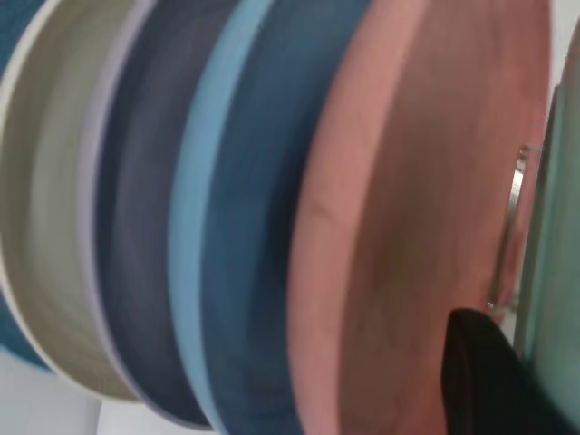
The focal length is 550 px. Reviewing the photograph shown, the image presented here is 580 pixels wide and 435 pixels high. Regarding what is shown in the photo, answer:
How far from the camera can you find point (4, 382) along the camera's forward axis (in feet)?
1.681

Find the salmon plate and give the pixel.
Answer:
(408, 227)

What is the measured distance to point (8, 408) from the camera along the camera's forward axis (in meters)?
0.512

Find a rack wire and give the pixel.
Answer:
(512, 227)
